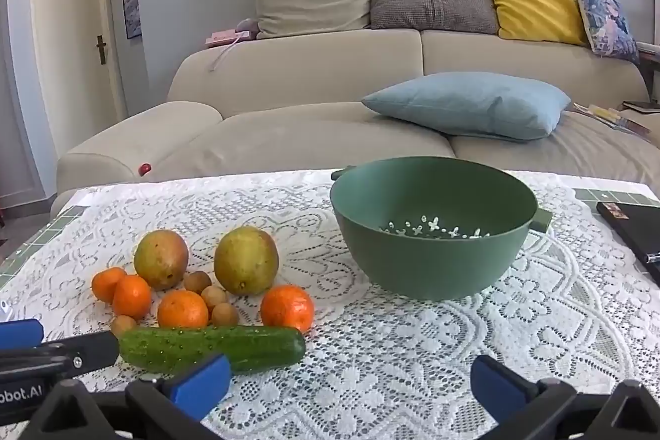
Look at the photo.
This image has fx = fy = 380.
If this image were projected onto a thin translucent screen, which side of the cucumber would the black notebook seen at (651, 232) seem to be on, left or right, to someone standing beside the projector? right
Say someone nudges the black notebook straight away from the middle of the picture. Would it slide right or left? right
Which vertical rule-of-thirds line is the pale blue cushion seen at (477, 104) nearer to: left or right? right
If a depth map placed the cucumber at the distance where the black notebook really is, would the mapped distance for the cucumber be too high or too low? too high
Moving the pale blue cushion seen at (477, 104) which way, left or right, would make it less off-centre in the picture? left
